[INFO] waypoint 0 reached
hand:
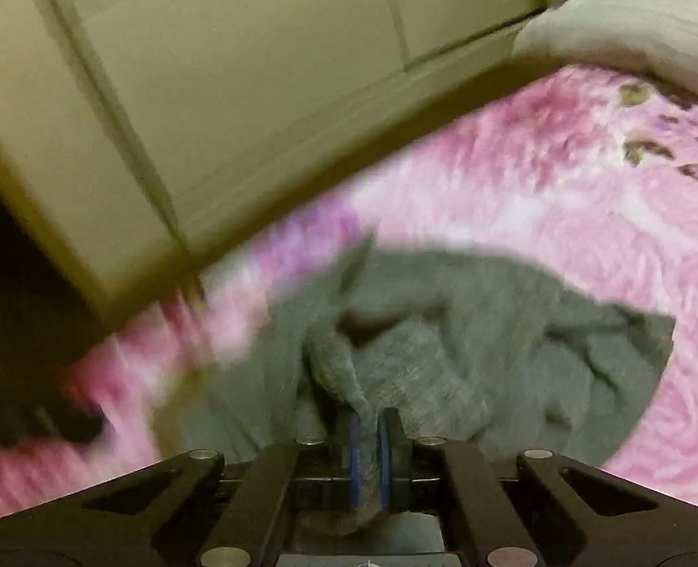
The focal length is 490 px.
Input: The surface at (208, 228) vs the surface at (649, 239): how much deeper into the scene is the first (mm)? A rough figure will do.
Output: 951mm
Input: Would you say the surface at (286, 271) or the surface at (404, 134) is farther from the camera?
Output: The surface at (404, 134)
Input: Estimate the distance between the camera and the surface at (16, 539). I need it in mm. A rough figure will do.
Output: 53mm
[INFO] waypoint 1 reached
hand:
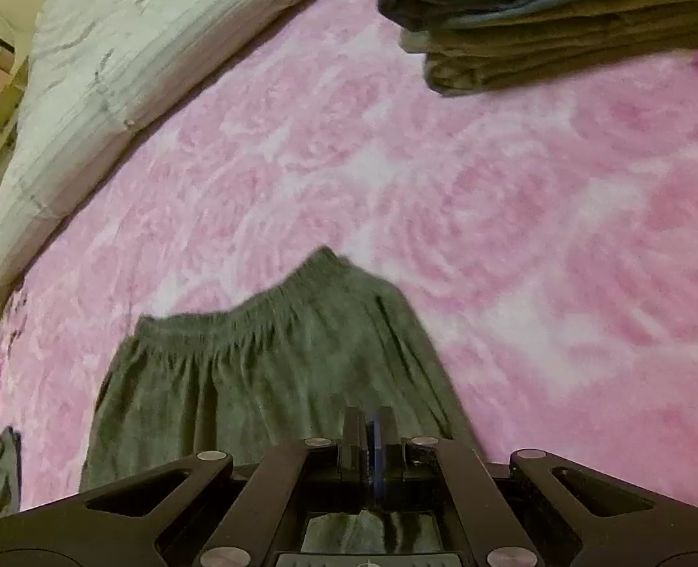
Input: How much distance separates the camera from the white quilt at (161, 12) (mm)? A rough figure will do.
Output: 617mm
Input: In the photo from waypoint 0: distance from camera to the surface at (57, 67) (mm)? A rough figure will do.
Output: 903mm
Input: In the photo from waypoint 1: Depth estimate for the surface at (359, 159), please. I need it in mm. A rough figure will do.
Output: 378mm
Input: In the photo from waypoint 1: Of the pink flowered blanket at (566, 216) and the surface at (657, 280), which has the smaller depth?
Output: The surface at (657, 280)
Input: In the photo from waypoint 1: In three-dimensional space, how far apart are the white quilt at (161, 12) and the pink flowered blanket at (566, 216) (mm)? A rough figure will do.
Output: 657mm
